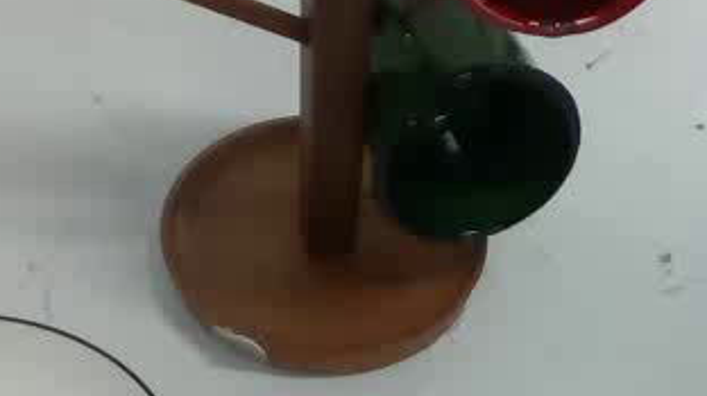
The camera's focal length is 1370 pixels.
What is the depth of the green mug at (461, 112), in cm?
56.6
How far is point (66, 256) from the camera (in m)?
0.62
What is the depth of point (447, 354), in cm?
61.8
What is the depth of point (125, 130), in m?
0.68
